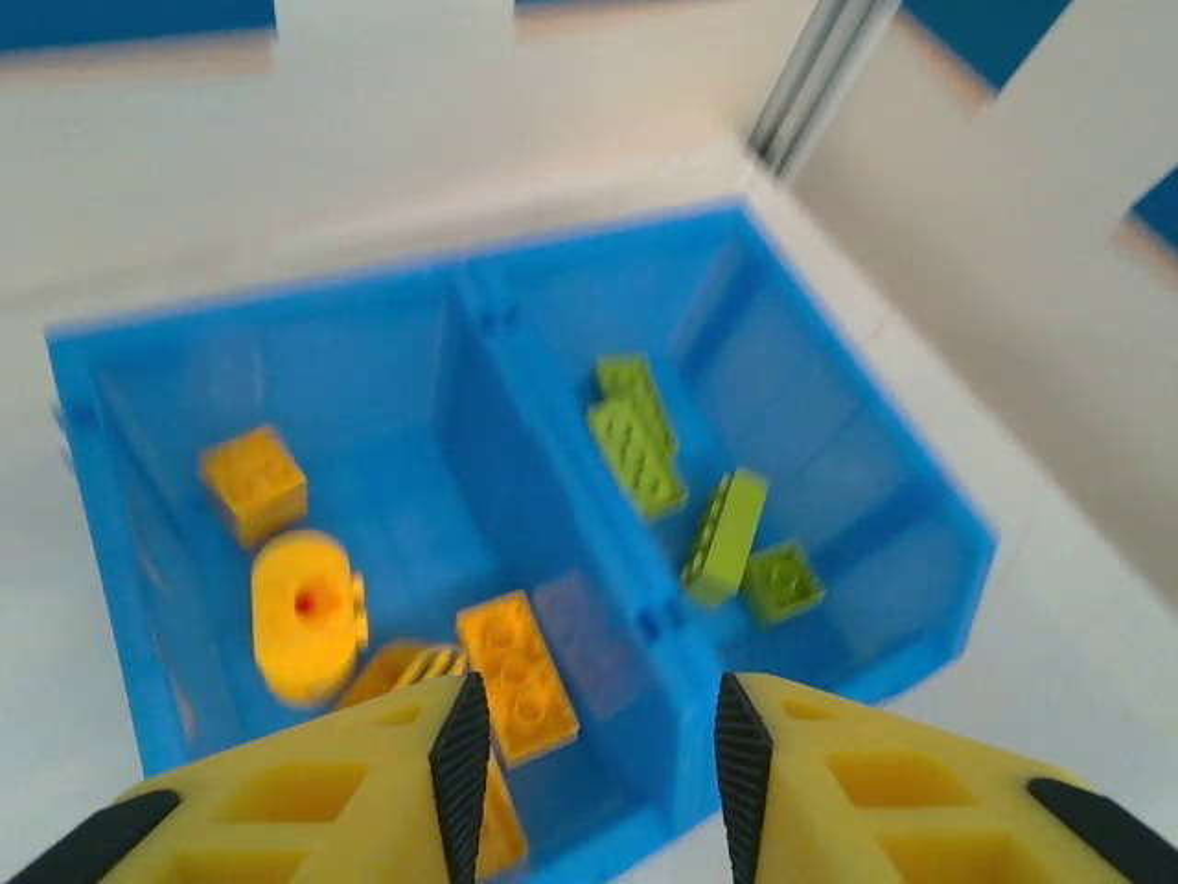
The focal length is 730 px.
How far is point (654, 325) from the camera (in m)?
0.410
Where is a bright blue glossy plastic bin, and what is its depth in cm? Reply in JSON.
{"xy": [427, 391], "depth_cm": 34.9}
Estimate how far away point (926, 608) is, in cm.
32.6
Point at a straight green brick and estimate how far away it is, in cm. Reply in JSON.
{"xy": [648, 477], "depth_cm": 38.2}
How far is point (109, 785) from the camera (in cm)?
27.1
